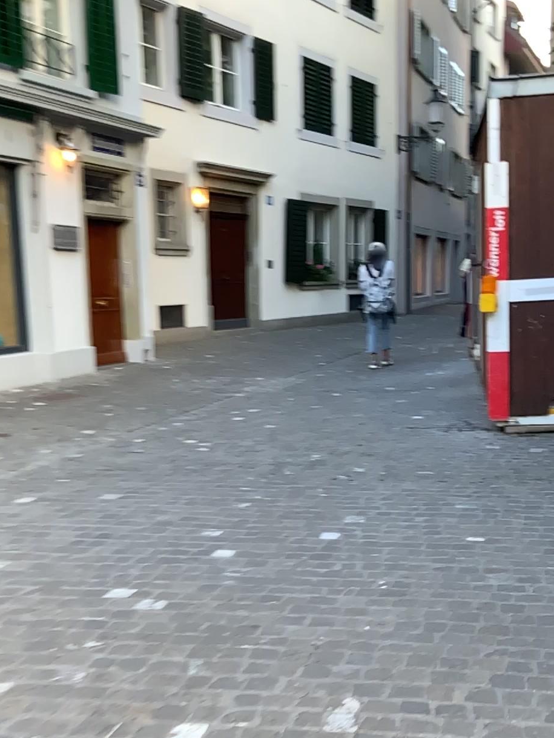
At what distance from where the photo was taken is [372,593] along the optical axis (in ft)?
11.8

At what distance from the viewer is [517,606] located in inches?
131

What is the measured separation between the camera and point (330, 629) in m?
3.22

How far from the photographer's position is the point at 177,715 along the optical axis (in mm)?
2596

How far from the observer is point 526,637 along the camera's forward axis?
3.03 metres

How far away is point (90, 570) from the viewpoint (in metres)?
4.07

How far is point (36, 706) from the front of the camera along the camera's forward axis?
272 cm

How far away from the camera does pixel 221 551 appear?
4.27m

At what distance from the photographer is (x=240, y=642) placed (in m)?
3.14
